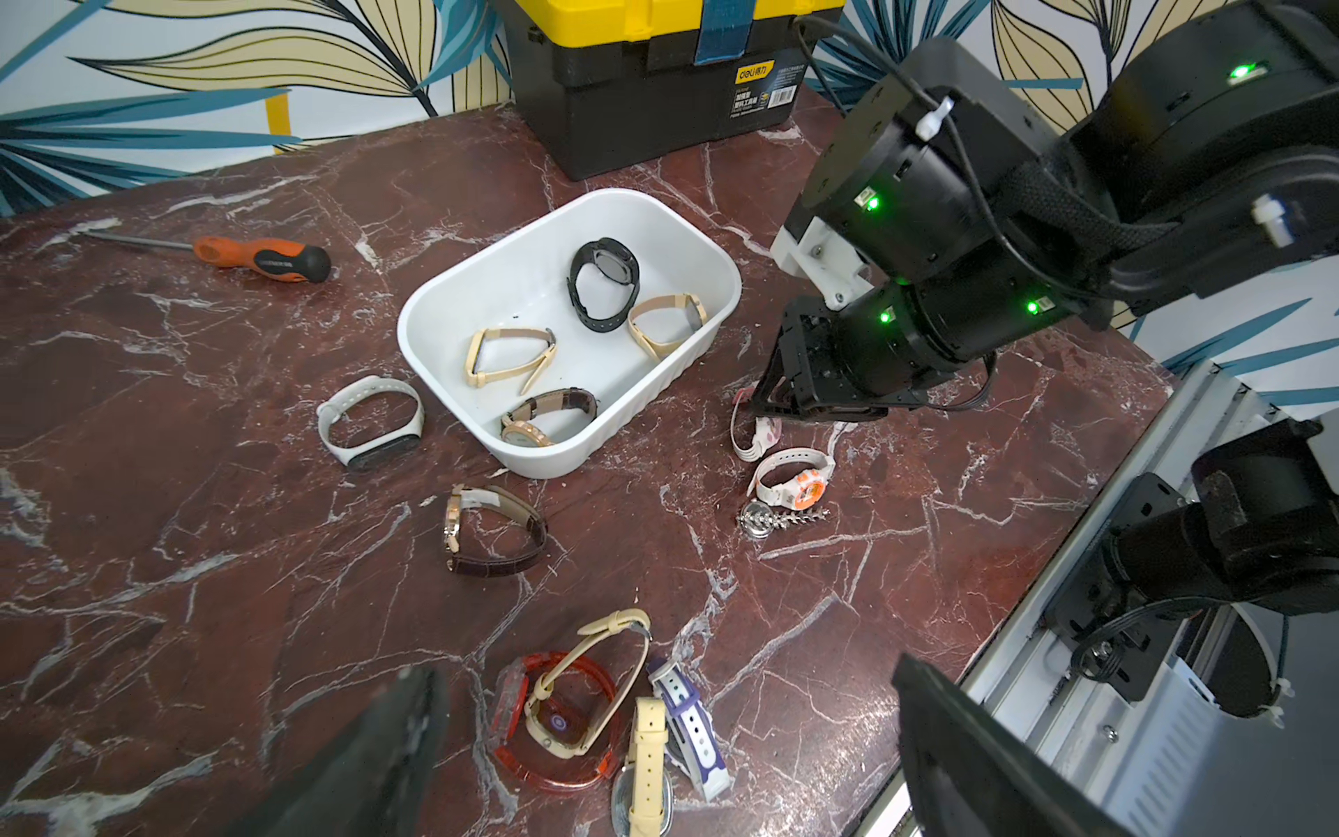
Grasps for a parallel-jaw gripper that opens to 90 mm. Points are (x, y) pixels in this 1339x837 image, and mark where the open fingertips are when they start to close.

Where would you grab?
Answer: [[343, 383], [371, 481]]

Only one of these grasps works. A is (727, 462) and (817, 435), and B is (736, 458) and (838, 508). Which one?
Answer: B

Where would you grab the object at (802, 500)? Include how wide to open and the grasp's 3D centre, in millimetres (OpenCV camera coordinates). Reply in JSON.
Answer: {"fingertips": [[773, 440], [807, 525]], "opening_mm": 68, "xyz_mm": [95, 48, 368]}

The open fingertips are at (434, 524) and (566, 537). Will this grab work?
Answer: Yes

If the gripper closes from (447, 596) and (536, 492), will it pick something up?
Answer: No

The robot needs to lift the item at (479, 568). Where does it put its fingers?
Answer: [[446, 497], [538, 578]]

